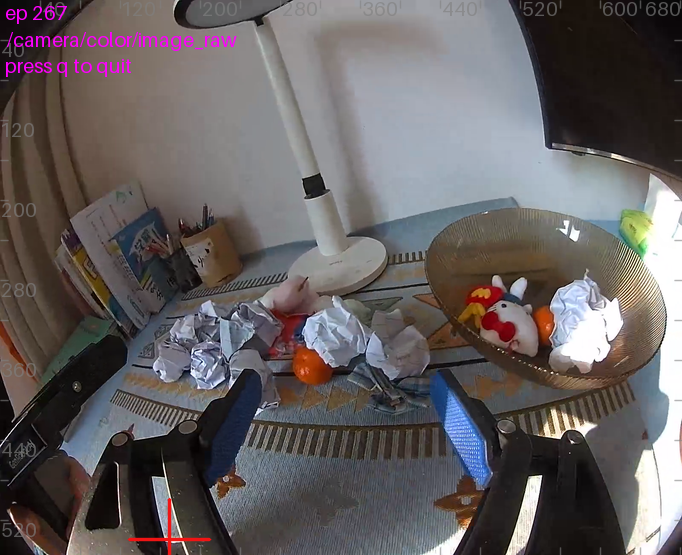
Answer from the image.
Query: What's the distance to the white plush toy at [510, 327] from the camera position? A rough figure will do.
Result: It's about 189 millimetres away.
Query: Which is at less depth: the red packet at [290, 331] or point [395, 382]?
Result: Point [395, 382] sits closer.
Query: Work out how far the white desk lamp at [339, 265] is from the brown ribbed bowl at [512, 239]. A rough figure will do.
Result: It comes to 258 millimetres.
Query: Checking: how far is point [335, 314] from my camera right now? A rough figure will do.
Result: Approximately 229 millimetres.
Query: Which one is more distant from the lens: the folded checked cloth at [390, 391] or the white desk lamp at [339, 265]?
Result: The farther one is the white desk lamp.
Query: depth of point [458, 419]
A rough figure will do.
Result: It's about 82 millimetres away.
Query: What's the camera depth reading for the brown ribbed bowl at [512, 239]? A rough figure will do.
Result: I'd estimate 296 millimetres.
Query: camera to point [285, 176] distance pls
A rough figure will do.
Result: About 448 millimetres.
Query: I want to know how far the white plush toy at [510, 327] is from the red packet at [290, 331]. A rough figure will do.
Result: Roughly 220 millimetres.
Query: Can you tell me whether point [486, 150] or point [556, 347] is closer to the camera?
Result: Point [556, 347] is in front.
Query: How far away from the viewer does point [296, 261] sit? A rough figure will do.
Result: About 451 millimetres.
